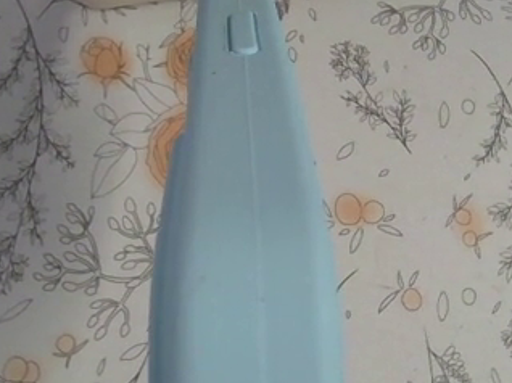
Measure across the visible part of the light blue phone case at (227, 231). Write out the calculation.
Physical span ≈ 1.6 cm
Endpoints: (160, 231), (327, 231)
Span in pixels = 327 - 160 = 167 px
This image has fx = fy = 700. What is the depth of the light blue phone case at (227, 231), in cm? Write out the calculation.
Depth = focal length × physical span / span in pixels = 700 × 1.6 / 167 = 6.7 cm
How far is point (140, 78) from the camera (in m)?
0.292
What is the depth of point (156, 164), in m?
0.282
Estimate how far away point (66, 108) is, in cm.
28.7
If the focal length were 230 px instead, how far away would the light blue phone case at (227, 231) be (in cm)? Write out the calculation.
Depth = focal length × physical span / span in pixels = 230 × 1.6 / 167 = 2.2 cm
